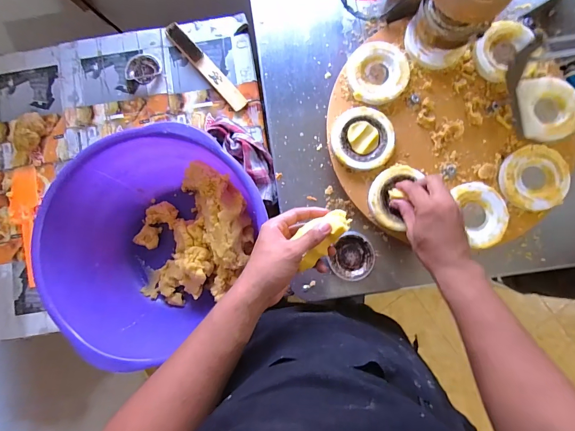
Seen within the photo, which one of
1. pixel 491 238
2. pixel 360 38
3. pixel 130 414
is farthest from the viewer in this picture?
pixel 360 38

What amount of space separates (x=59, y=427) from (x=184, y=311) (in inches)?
20.30

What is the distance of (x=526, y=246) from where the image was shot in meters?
0.565

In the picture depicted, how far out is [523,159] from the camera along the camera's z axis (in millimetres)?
516

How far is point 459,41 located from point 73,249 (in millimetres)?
683

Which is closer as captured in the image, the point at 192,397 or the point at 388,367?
the point at 192,397

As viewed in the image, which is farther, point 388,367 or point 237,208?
point 237,208

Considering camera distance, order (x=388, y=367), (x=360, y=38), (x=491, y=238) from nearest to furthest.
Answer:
(x=388, y=367)
(x=491, y=238)
(x=360, y=38)

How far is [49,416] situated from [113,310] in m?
0.477

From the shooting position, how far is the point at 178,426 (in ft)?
1.102

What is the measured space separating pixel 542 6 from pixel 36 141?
96.1 centimetres

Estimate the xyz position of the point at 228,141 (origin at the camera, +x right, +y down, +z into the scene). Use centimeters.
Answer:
(-11.0, -13.9, 62.8)

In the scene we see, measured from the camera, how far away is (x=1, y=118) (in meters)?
0.677

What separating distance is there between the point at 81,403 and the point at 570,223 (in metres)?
1.164

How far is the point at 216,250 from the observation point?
1.867 feet

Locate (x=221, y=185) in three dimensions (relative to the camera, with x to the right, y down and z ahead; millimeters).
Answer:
(-112, -51, 567)

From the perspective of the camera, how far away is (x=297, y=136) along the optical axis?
23.74 inches

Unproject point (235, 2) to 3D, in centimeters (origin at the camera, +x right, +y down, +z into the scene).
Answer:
(-13.8, -56.8, 88.9)

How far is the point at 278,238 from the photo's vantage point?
0.427 meters

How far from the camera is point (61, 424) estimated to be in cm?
82.5

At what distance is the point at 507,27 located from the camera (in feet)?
1.729

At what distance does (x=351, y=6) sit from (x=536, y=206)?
463 mm

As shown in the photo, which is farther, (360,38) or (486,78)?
(360,38)
